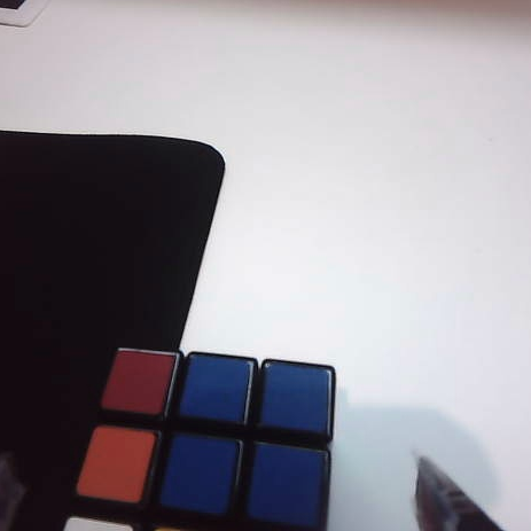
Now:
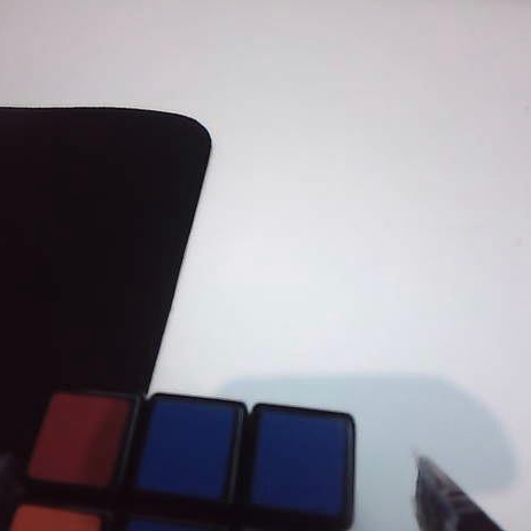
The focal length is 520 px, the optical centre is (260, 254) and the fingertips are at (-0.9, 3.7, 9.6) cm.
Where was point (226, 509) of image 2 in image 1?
[244, 429]
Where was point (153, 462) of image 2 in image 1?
[190, 397]
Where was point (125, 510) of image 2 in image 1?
[171, 430]
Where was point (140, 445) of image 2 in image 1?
[181, 386]
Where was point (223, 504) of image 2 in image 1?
[241, 424]
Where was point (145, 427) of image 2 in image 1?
[184, 374]
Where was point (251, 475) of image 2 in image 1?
[261, 406]
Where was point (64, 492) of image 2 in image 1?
[127, 418]
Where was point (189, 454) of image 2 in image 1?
[216, 392]
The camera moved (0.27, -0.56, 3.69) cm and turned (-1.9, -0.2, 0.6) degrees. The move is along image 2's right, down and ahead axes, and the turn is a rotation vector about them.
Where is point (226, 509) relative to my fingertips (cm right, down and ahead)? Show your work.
Same point in image 1: (244, 429)
Lens distortion: small
With the camera's turn undone = (244, 429) rotated by (1.9, 0.2, -0.6) degrees = (248, 410)
Shift in y = 410 - 509 = -99 px
Pixels from centre = 410 - 254 = 156 px
Depth = (focal length * move down - pixels from centre * move ahead) / shift = (520 * (-0.56) - 156 * 3.69) / (-99) = (-291.2 - 575.64) / (-99) = -866.84 / (-99) = 8.8 cm
Right of the camera = (x - centre x) * depth / focal length = (226 - 260) * 8.8 / 520 = -0.6 cm
Down from the camera = (y - centre y) * depth / focal length = (509 - 254) * 8.8 / 520 = 4.3 cm
From the fingertips = (right, down, depth) - fingertips = (-0.6, 4.3, 8.8) - (-0.9, 3.7, 9.6) = (0.3, 0.6, -0.8) cm
Between the fingers? yes
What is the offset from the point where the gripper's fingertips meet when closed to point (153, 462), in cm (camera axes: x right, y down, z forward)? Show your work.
Same point in image 1: (190, 397)
Lens distortion: small
With the camera's turn undone = (190, 397) rotated by (1.9, 0.2, -0.6) degrees = (194, 379)
Shift in y = 379 - 462 = -83 px
Pixels from centre = 379 - 254 = 125 px
Depth = (focal length * move down - pixels from centre * move ahead) / shift = (520 * (-0.56) - 125 * 3.69) / (-83) = (-291.2 - 461.25) / (-83) = -752.45 / (-83) = 9.1 cm
Right of the camera = (x - centre x) * depth / focal length = (153 - 260) * 9.1 / 520 = -1.9 cm
Down from the camera = (y - centre y) * depth / focal length = (462 - 254) * 9.1 / 520 = 3.6 cm
From the fingertips = (right, down, depth) - fingertips = (-1.9, 3.6, 9.1) - (-0.9, 3.7, 9.6) = (-1.0, -0.1, -0.5) cm
Between the fingers? yes
